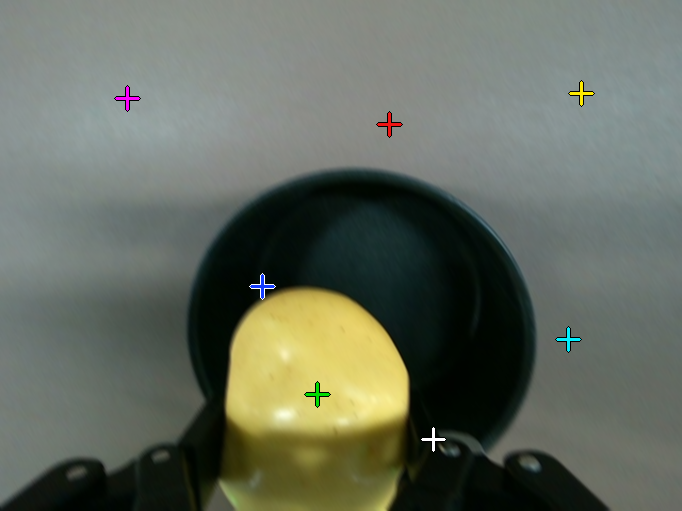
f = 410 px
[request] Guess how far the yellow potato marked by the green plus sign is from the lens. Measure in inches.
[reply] 5.1 in
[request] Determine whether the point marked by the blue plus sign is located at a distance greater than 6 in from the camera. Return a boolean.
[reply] true
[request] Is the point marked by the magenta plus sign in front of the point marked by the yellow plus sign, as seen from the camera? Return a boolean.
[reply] false
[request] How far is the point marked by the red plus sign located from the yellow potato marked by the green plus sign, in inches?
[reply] 7.5 in
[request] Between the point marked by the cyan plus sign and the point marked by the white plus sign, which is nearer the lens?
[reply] the point marked by the white plus sign
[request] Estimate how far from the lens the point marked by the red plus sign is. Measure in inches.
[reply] 10.4 in
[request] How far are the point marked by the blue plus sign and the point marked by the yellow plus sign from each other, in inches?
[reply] 9.2 in
